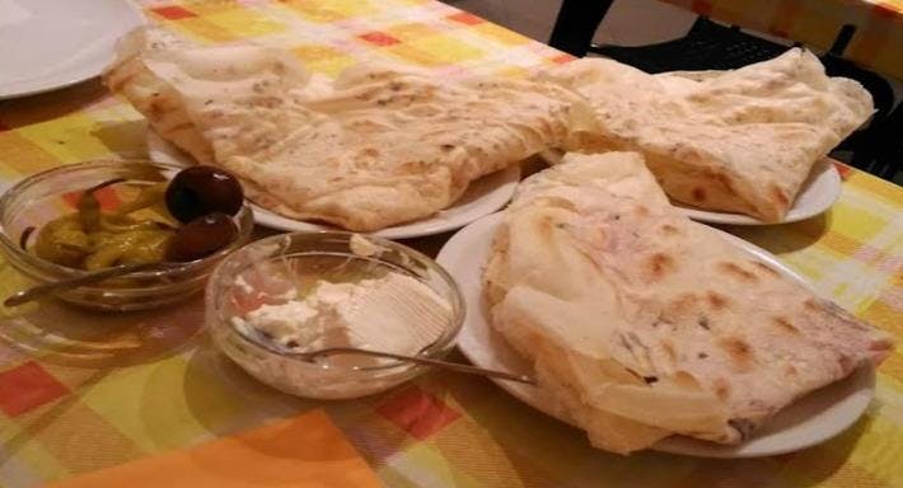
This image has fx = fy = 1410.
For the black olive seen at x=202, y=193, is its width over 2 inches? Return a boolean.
False
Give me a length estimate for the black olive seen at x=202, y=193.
1.3 inches
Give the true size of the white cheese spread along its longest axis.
3.6 inches
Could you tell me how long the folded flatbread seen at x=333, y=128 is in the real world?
9.6 inches
